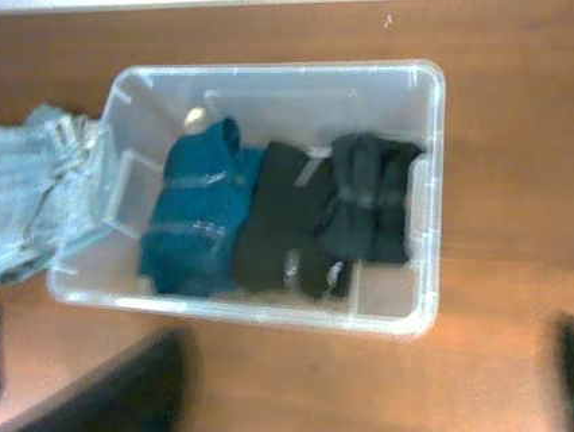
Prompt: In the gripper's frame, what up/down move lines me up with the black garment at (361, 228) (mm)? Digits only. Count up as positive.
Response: -177

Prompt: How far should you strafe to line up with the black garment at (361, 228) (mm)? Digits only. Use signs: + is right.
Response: 7

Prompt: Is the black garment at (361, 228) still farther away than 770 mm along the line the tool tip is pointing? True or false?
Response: False

